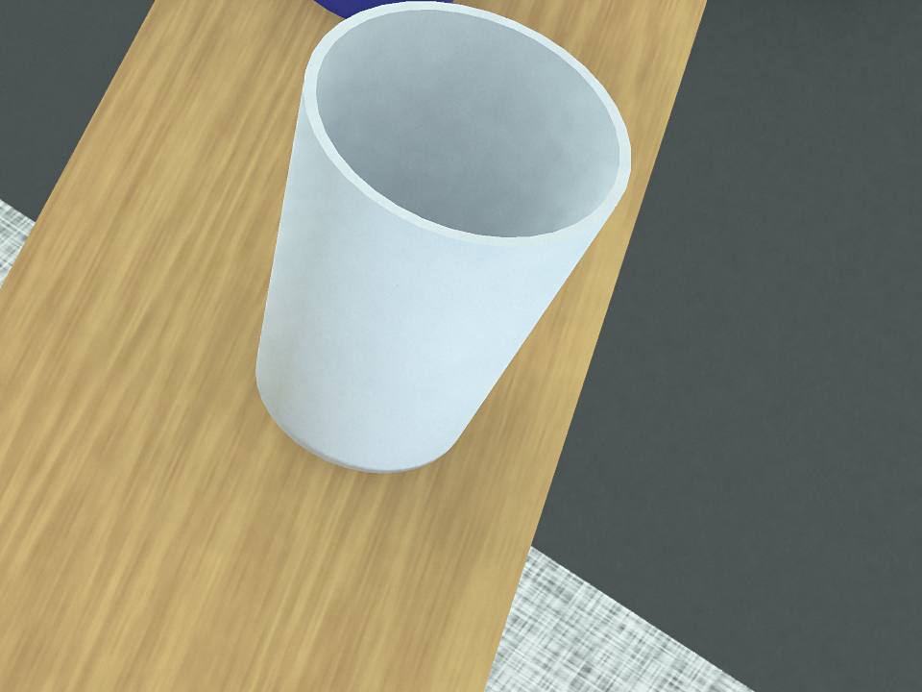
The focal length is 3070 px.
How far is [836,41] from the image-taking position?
3076mm

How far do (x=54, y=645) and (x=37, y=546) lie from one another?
29 mm

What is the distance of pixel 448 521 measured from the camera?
78.7 cm

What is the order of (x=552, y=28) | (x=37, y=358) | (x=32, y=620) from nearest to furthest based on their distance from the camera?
1. (x=32, y=620)
2. (x=37, y=358)
3. (x=552, y=28)

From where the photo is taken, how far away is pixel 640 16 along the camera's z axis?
0.943 metres

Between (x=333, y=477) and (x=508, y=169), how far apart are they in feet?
0.297

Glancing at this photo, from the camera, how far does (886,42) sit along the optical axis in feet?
10.166

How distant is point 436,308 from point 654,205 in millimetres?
2120

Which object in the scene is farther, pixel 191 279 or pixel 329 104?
pixel 191 279

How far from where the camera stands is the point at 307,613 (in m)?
0.754

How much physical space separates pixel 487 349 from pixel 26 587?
0.411 feet

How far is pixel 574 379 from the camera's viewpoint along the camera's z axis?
0.833 m

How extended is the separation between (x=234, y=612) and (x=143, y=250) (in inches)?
4.67

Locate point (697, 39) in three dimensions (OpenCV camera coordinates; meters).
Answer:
(0.232, -0.300, 3.016)

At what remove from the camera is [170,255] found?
820 millimetres

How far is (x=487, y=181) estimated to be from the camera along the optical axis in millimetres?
790

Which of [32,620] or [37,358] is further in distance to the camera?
[37,358]

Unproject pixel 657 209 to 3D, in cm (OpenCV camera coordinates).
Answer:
(18.1, -12.6, 283.7)

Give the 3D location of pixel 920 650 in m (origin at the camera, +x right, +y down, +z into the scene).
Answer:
(0.384, 0.254, 2.570)

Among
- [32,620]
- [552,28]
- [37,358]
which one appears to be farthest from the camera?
[552,28]

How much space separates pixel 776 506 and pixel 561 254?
192.8 cm

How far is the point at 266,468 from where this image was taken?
781mm
